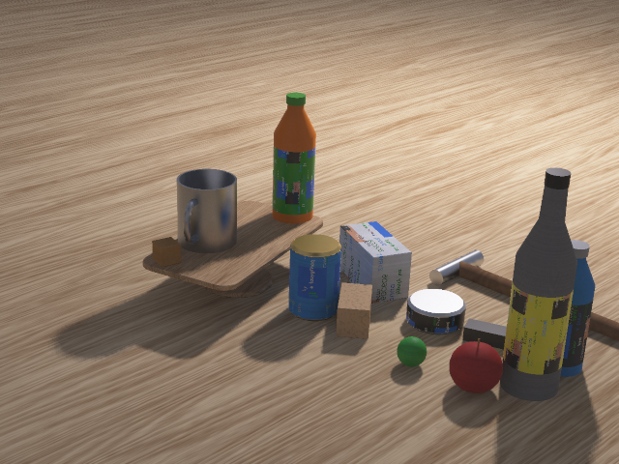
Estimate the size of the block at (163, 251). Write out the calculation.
Physical size ≈ 3.9 cm
Edges: (153, 253), (180, 250)
Size in the image = √((180 − 153)² + (253 − 250)²) = 27 px
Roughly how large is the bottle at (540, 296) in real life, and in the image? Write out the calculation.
Physical size ≈ 30.5 cm
Edges: (526, 399), (559, 168)
Size in the image = √((559 − 526)² + (399 − 168)²) = 233 px
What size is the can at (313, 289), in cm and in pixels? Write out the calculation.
Physical size ≈ 12.5 cm
Edges: (312, 320), (316, 234)
Size in the image = √((316 − 312)² + (320 − 234)²) = 86 px
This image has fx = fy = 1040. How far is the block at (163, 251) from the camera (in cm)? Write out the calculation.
Depth = focal length × physical size ÷ size in the image = 1040 × 3.9 ÷ 27 = 150.2 cm
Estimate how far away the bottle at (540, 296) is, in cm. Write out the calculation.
Depth = focal length × physical size ÷ size in the image = 1040 × 30.5 ÷ 233 = 136.1 cm
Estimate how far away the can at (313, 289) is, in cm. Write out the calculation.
Depth = focal length × physical size ÷ size in the image = 1040 × 12.5 ÷ 86 = 151.2 cm
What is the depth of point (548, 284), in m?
1.273
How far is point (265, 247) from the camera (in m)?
1.572
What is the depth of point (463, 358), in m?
1.328
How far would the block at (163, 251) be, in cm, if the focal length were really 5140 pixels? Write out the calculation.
Depth = focal length × physical size ÷ size in the image = 5140 × 3.9 ÷ 27 = 742.4 cm
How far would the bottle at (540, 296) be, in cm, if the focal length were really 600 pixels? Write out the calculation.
Depth = focal length × physical size ÷ size in the image = 600 × 30.5 ÷ 233 = 78.5 cm
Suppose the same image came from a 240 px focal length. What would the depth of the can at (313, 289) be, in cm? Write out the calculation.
Depth = focal length × physical size ÷ size in the image = 240 × 12.5 ÷ 86 = 34.9 cm
